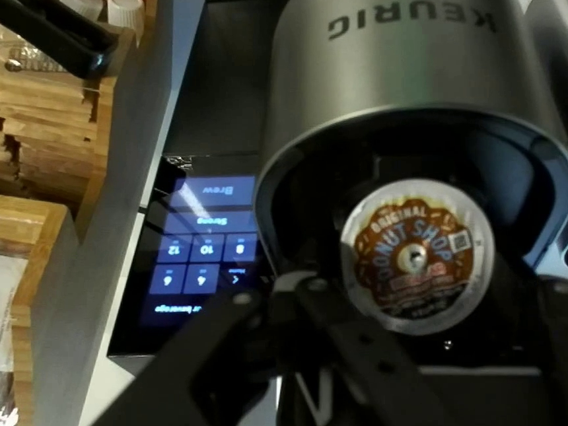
What depth does the camera see the spot at column 267, row 39 at in inches? Roughly is fine. Answer: Approx. 14 in
At which pixel can you see a coffee pod, and how far away, in inches? Answer: column 419, row 255, 6 in
what is distance of the spot at column 387, row 267 to the camera
(Unit: inches) Roughly is fine. Answer: Approx. 6 in
